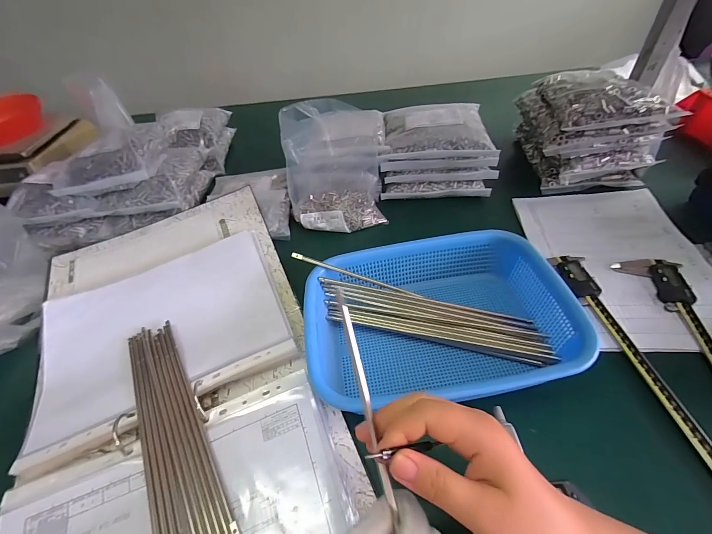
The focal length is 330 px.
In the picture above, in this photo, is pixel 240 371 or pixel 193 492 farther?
pixel 240 371

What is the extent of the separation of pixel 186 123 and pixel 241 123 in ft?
0.532

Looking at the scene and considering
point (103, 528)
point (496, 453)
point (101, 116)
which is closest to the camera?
point (496, 453)

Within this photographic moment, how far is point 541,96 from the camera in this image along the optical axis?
0.588m

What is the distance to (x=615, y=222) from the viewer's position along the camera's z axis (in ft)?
1.658

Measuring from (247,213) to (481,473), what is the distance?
50.6 centimetres

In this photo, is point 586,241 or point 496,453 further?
point 586,241

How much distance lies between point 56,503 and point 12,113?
85.8 centimetres

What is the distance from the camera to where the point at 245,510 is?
291 mm

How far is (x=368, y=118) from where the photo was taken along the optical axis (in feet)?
1.764

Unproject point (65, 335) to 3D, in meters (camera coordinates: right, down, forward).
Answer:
(-0.384, 0.091, 0.432)

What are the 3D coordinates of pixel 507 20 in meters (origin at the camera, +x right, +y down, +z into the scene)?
(0.420, -0.684, 0.907)

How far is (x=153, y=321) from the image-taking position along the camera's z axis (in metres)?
0.449

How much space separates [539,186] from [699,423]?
391mm

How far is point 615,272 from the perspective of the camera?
1.421 ft

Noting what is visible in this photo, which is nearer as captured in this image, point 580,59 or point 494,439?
point 494,439

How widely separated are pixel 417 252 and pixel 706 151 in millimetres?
552

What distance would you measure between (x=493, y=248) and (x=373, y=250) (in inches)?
6.26

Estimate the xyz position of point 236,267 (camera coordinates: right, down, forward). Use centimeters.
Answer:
(-18.2, 0.1, 49.8)

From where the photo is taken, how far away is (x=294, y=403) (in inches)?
13.76

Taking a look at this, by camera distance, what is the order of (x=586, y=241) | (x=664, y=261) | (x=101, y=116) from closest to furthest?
(x=664, y=261)
(x=586, y=241)
(x=101, y=116)

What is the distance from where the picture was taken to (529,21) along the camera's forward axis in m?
0.874

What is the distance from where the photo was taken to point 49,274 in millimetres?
518
